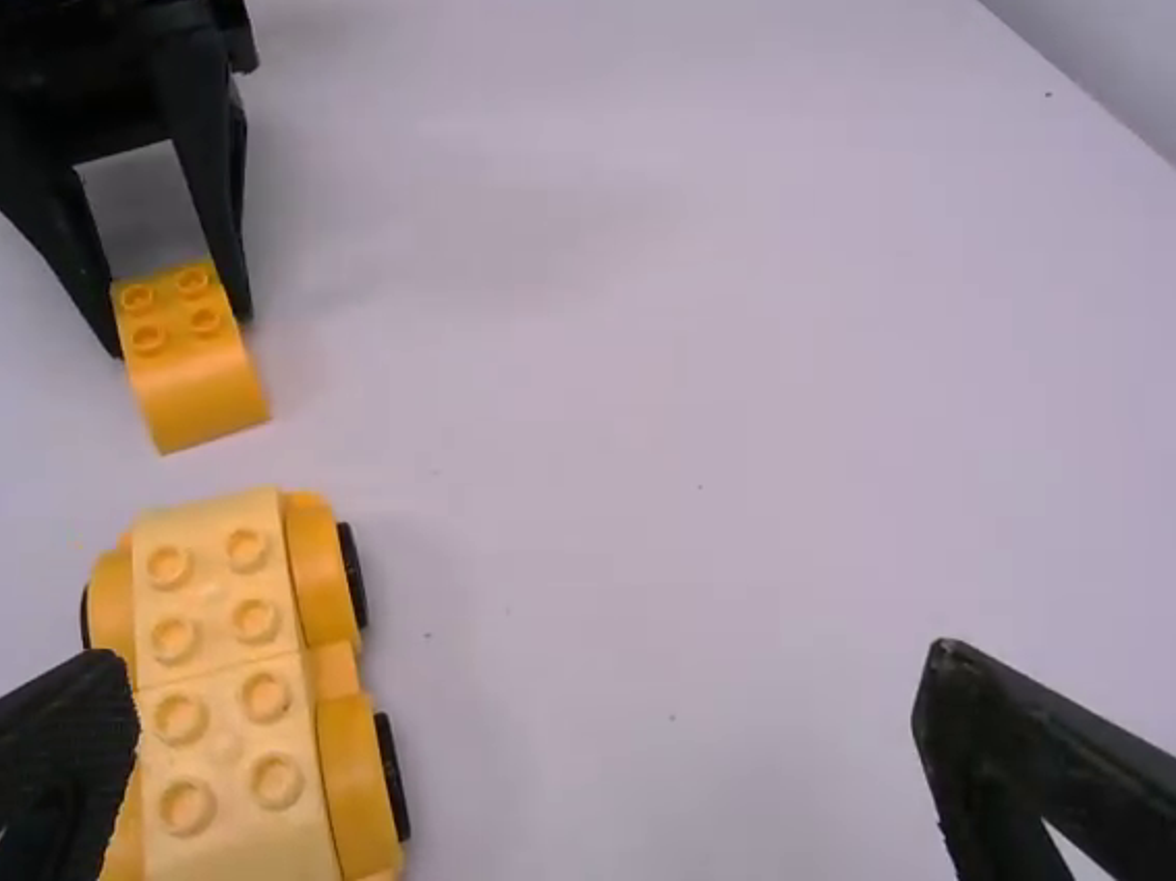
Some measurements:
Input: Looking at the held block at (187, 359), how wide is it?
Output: About 3.2cm
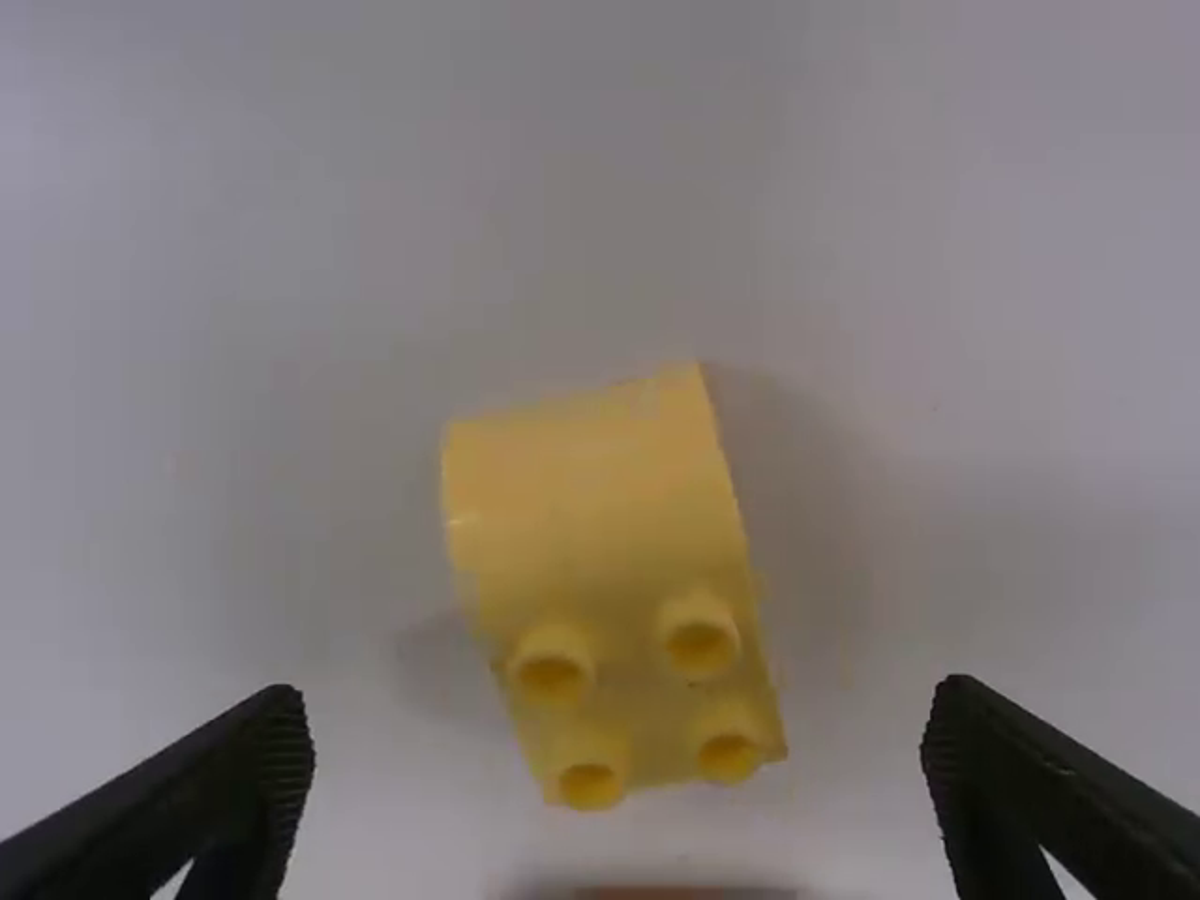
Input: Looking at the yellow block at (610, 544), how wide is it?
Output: About 3.1cm
